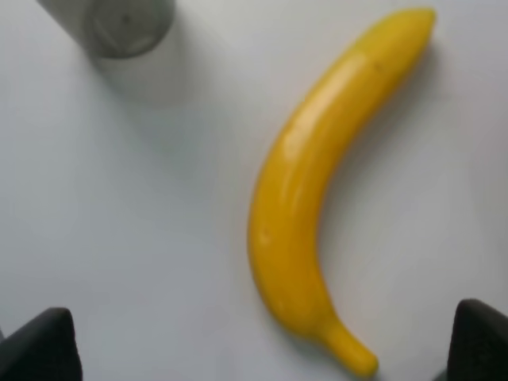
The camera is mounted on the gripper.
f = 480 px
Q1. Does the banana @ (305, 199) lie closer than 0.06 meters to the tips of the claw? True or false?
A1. False.

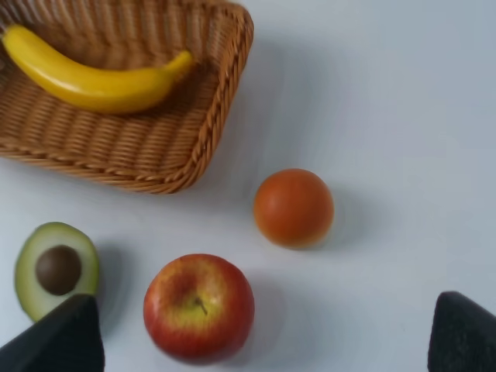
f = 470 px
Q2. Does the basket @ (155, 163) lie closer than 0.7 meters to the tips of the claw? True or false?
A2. True.

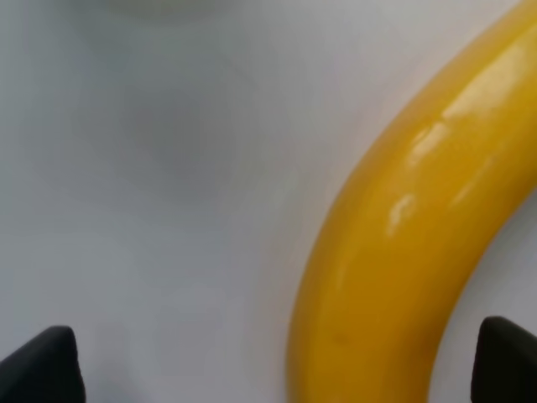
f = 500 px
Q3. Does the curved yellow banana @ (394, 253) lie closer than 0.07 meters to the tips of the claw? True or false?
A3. True.

